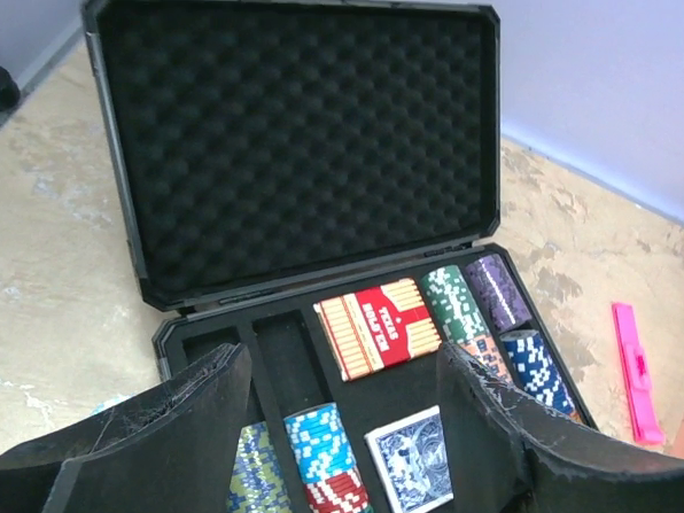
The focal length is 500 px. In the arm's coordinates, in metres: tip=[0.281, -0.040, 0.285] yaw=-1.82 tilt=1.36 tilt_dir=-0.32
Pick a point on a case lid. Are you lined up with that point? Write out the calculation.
Case lid: at (301, 110)
Where the gripper would land if lowered vertically: (232, 472)
Offset right in the picture ≈ 0.003 m
Offset up in the picture ≈ 0.252 m
Picture right, in the arm's axes = (cos(yaw), sin(yaw)) = (cos(-1.82), sin(-1.82)) = (-0.247, -0.969)
Picture up, in the arm's axes = (-sin(yaw), cos(yaw)) = (0.969, -0.247)
Move = offset right × picture right + offset up × picture up = 0.003 × (-0.247, -0.969) + 0.252 × (0.969, -0.247) = (0.243, -0.065) m
Goal = tip + move = (0.281, -0.040) + (0.243, -0.065) = (0.524, -0.105) m
Distance to move = √(0.243² + (-0.065)²) = 0.252 m
Lined up (within 0.02 m)? 0.252 ≥ 0.02, so no
